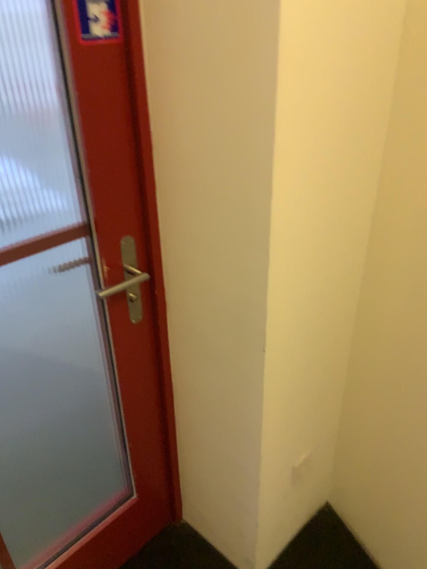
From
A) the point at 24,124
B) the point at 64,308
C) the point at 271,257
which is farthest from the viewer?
the point at 64,308

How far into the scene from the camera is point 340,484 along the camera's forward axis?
154 centimetres

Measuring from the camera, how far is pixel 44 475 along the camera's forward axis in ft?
5.80

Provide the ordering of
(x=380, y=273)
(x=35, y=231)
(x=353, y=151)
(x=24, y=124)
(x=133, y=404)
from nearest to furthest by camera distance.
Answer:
(x=353, y=151) → (x=380, y=273) → (x=133, y=404) → (x=24, y=124) → (x=35, y=231)

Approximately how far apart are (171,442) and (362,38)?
117cm

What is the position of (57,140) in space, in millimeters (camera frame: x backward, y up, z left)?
(-1700, 503, 562)

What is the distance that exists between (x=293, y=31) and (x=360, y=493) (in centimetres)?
131

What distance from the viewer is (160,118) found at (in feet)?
3.06

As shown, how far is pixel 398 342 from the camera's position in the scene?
3.70 ft

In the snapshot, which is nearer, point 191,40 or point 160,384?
point 191,40

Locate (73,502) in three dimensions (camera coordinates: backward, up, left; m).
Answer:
(-1.68, -0.80, 0.50)

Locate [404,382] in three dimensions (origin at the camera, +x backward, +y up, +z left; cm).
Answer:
(-114, -25, -47)

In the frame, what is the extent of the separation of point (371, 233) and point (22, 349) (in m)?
1.87

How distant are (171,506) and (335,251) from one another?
1.05 m

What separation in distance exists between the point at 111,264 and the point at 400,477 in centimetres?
93

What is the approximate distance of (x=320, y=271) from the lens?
1045 millimetres

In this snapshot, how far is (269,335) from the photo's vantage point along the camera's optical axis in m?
0.98

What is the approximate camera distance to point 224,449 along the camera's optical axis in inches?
48.6

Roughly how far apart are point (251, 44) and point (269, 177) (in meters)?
0.21

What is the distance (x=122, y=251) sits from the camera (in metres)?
1.06

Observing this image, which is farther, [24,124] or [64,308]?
[64,308]

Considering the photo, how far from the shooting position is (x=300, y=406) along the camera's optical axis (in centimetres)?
123

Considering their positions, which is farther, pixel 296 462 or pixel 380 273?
pixel 296 462
